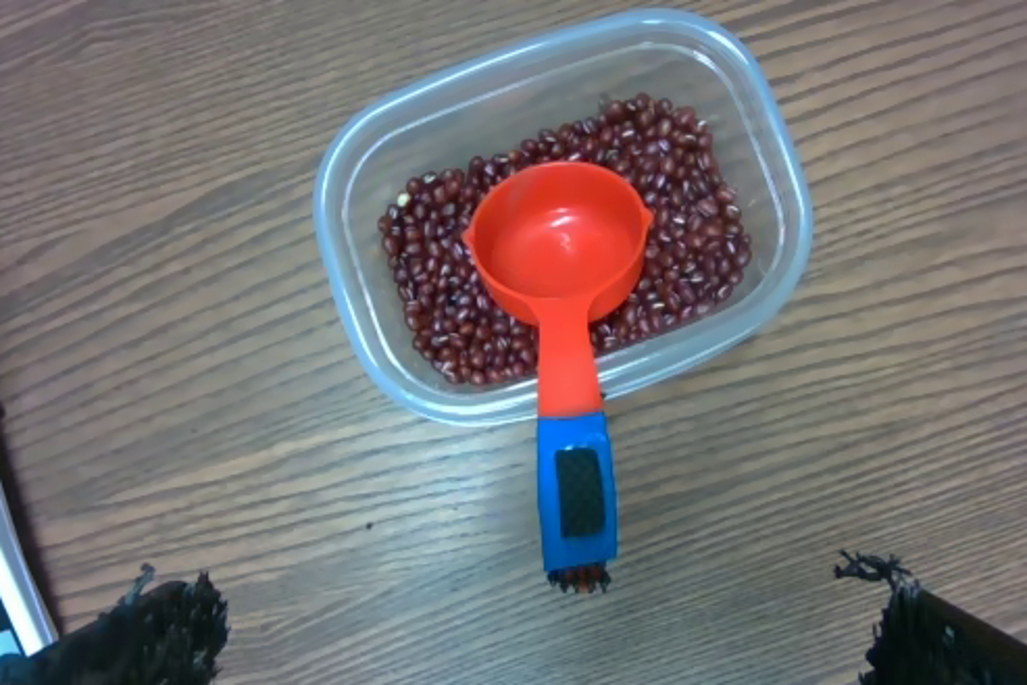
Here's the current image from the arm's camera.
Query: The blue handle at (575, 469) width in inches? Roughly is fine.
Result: About 1 inch.
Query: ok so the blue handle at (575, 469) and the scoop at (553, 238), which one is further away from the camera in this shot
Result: The scoop.
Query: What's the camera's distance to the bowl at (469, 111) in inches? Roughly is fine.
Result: About 9 inches.
